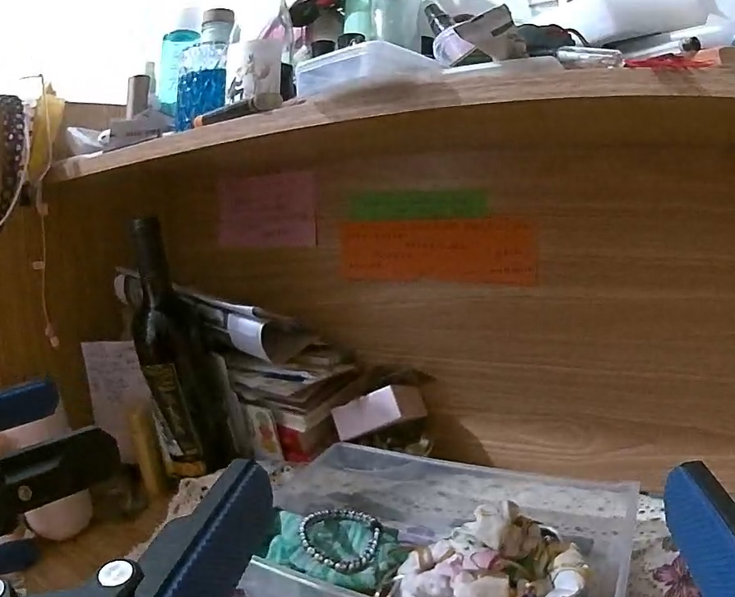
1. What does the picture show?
A gripper reaches toward a clear bin of accessories on a cluttered wooden desk, with a bottle, stacked papers and sticky notes behind it and a full shelf above.
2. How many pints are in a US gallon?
There are eight pints in a US gallon.
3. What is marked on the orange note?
Lines of handwriting
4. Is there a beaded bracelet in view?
Yes, a beaded bracelet lies in the clear plastic container.
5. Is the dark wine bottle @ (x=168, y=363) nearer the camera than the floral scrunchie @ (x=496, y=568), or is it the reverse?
The floral scrunchie.
